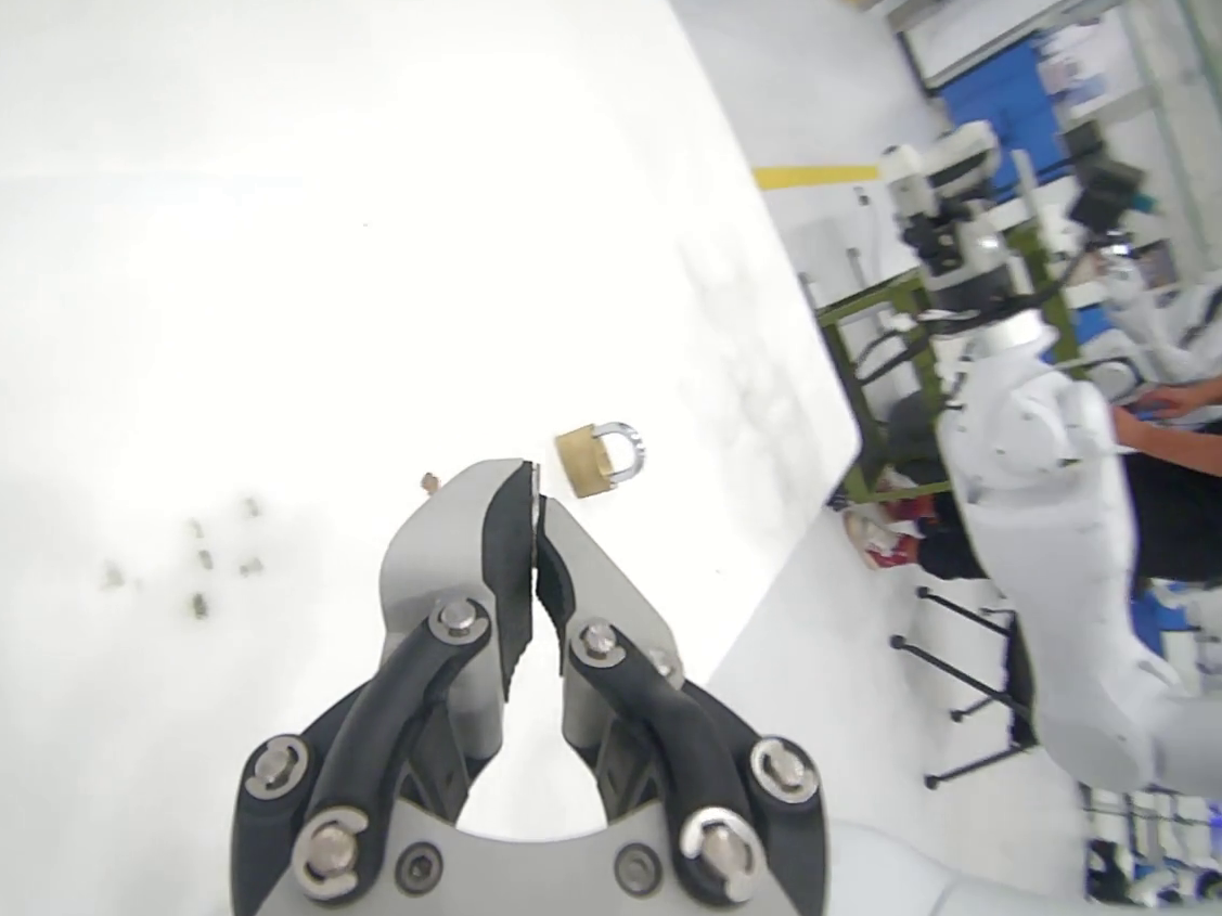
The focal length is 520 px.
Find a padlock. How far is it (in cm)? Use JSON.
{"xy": [595, 459], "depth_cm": 32.5}
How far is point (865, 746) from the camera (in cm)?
192.2
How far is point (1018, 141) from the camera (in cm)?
393.6
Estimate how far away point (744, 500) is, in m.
0.476
